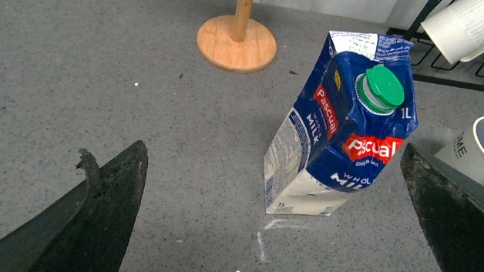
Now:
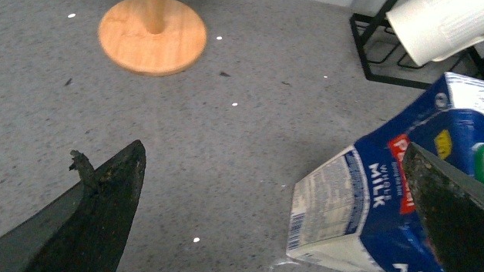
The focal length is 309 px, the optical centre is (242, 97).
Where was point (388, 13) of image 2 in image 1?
[422, 23]
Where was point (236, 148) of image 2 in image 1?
hidden
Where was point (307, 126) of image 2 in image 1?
hidden
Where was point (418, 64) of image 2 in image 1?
[450, 63]
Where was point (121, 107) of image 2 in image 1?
[221, 94]
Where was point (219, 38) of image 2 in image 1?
[285, 46]
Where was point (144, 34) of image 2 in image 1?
[231, 42]
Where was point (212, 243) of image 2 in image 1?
hidden
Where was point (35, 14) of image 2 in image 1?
[149, 29]
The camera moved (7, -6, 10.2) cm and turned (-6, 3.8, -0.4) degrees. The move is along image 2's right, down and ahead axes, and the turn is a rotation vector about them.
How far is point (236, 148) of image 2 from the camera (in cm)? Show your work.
Match in image 1: hidden, so can't triangulate
Depth ≈ 32.9 cm
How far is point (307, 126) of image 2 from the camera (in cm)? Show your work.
Match in image 1: hidden, so can't triangulate
Depth ≈ 36.7 cm
